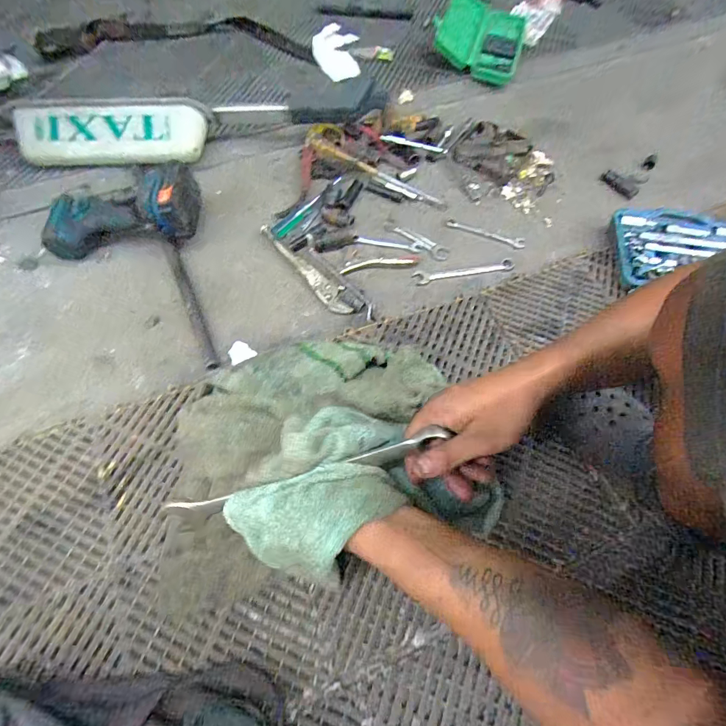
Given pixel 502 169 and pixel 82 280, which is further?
pixel 502 169

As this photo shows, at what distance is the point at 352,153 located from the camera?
2.582 ft

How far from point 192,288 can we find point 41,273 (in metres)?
0.25

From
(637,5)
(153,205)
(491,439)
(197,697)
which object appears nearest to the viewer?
(491,439)

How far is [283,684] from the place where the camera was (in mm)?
426

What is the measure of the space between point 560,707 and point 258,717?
0.33 m

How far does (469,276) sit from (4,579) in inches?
29.68

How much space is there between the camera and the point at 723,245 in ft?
2.20

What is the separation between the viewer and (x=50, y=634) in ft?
1.42

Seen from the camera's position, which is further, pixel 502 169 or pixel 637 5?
pixel 637 5

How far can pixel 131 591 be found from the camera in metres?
0.45

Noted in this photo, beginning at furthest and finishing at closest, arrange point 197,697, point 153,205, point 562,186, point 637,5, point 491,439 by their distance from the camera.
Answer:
point 637,5
point 562,186
point 153,205
point 197,697
point 491,439

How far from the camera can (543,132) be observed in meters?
0.81

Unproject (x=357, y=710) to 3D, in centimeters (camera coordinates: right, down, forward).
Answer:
(-0.6, 36.9, 41.9)

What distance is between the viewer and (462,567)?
28.0 cm

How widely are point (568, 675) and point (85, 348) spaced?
690 mm

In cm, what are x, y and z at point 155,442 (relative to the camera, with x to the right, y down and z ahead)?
(-27.8, 10.7, 52.7)

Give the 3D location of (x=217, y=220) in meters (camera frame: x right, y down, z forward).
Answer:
(-0.261, -0.258, 0.708)

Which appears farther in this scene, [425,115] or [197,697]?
[425,115]

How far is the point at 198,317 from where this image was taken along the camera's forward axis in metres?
0.63

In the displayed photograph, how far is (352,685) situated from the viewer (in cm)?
42.9

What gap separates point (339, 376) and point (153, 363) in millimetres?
301

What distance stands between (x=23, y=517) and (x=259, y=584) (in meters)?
0.30
